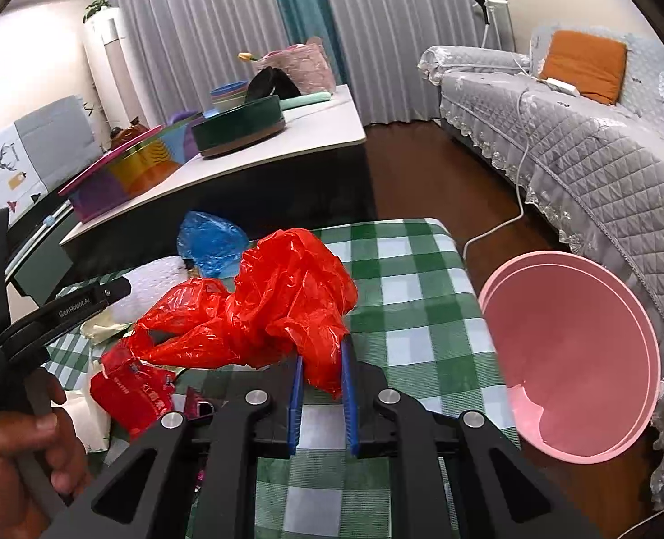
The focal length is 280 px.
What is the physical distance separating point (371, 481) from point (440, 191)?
104.0 cm

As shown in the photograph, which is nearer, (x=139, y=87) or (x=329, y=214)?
(x=329, y=214)

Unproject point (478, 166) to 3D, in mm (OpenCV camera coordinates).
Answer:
(693, -490, 1109)

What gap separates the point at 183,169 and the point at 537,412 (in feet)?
2.346

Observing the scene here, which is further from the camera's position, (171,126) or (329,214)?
(171,126)

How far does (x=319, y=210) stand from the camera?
31.0cm

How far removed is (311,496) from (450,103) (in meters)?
1.567

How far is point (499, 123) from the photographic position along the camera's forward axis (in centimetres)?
74.6

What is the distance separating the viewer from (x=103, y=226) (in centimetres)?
32.5

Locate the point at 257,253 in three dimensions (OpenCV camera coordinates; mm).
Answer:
(-36, -8, 131)

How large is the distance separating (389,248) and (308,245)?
15.8 cm

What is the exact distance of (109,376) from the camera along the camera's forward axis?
15.3cm

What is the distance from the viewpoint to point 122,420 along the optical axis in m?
0.156

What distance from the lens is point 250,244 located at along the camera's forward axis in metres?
0.326

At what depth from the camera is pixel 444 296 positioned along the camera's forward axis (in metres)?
0.213

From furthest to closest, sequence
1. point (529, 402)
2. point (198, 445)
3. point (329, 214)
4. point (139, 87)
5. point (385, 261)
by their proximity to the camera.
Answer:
point (139, 87) > point (529, 402) > point (329, 214) > point (385, 261) > point (198, 445)

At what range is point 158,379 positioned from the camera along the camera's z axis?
18.4cm

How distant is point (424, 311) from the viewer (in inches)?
8.18

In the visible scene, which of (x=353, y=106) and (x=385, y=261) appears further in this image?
(x=353, y=106)

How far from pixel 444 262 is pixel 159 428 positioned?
0.245m

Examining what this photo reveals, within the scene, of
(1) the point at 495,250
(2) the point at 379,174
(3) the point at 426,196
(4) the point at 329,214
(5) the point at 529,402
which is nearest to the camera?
(4) the point at 329,214

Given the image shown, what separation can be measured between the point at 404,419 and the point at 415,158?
1.418m

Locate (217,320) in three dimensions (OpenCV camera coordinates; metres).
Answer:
(-0.059, 0.026, 0.134)
